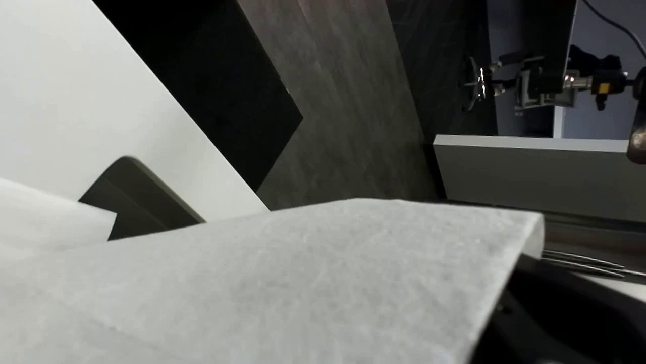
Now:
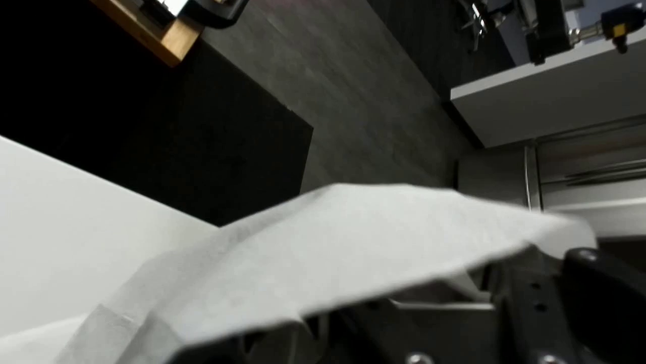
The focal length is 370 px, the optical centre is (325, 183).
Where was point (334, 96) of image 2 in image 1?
[332, 97]
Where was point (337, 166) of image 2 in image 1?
[312, 162]
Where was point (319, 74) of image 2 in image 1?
[325, 71]
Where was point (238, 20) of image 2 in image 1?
out of view
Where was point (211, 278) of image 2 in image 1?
on the gripper
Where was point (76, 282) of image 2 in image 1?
[68, 125]
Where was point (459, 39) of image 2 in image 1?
[459, 94]
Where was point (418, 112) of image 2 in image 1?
[401, 143]
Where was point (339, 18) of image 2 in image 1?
[362, 29]
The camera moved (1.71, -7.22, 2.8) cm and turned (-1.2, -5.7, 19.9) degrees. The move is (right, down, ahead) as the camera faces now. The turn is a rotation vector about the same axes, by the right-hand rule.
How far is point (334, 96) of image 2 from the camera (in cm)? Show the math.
In image 1: (332, 97)
Lens distortion: small
Corrected for the turn = (332, 97) rotated by (1.2, 5.7, -19.9) degrees = (337, 85)
Parallax in y = 85 - 96 = -11 px
Pixels from centre = 85 - 183 = -98 px
Depth = (focal length × move down - pixels from centre × move ahead) / parallax = (370 × (-7.22) - (-98) × 2.8) / (-11) = (-2671.4 - (-274.4)) / (-11) = -2397 / (-11) = 217.9 cm
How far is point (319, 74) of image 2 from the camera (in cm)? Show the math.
In image 1: (325, 71)
Lens distortion: small
Corrected for the turn = (325, 71) rotated by (1.2, 5.7, -19.9) degrees = (321, 63)
Parallax in y = 63 - 74 = -11 px
Pixels from centre = 63 - 183 = -120 px
Depth = (focal length × move down - pixels from centre × move ahead) / parallax = (370 × (-7.22) - (-120) × 2.8) / (-11) = (-2671.4 - (-336)) / (-11) = -2335.4 / (-11) = 212.3 cm
